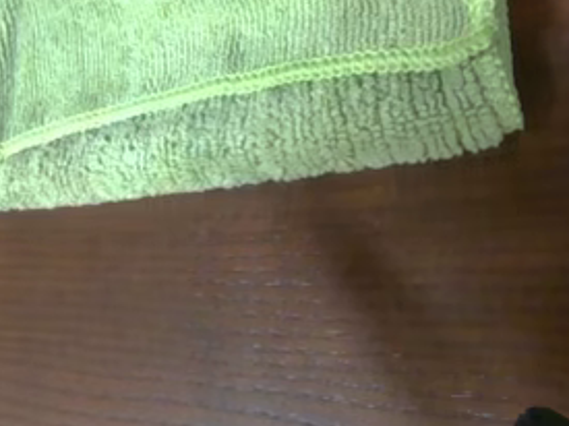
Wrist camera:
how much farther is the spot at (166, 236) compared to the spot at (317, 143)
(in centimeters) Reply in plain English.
In this image, the spot at (166, 236) is behind the spot at (317, 143) by roughly 3 cm.
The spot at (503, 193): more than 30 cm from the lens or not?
nope
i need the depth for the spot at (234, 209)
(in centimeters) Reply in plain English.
Relative to the camera, the spot at (234, 209) sits at a depth of 18 cm.
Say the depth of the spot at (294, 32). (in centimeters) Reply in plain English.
The picture puts the spot at (294, 32) at a depth of 16 cm.
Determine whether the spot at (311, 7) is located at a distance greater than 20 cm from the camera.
nope
